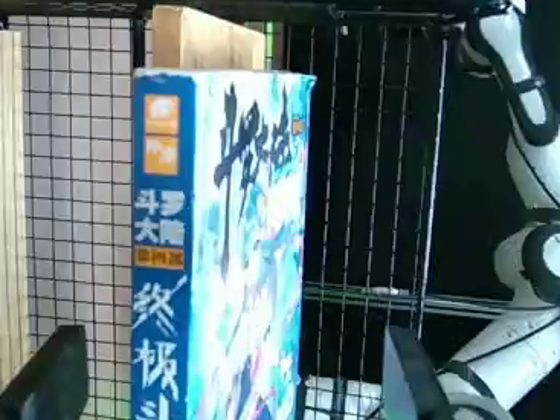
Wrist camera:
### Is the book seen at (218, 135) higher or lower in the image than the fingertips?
higher

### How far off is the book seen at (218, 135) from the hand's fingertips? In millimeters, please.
55 mm

